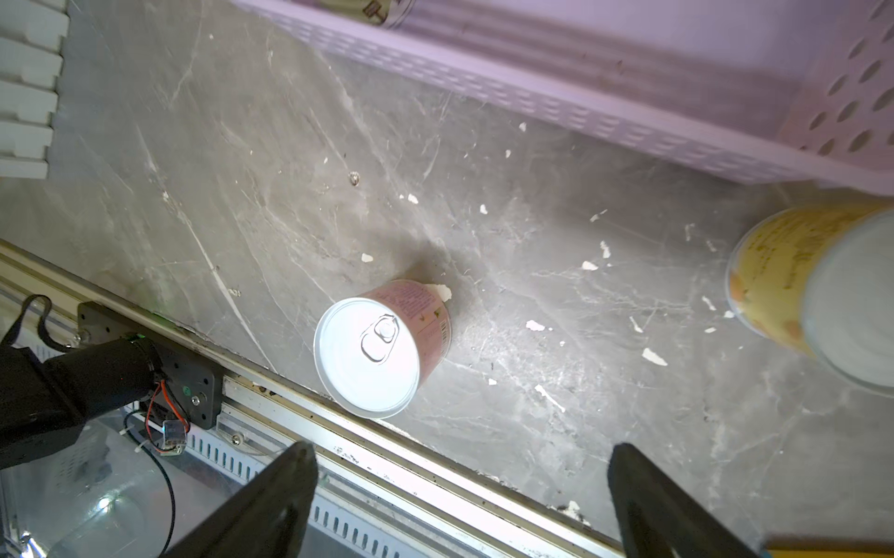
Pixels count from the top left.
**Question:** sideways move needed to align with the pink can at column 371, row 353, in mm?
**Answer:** left by 54 millimetres

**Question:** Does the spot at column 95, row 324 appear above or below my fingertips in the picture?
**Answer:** above

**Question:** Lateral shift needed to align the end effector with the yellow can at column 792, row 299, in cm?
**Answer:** right by 14.8 centimetres

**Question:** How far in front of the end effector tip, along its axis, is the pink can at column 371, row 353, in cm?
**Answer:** 9.7 centimetres

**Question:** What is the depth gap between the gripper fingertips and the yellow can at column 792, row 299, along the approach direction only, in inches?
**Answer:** 2.3 inches

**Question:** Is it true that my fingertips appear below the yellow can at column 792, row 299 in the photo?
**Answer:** yes

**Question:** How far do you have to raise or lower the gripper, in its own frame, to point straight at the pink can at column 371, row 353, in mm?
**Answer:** down by 41 millimetres

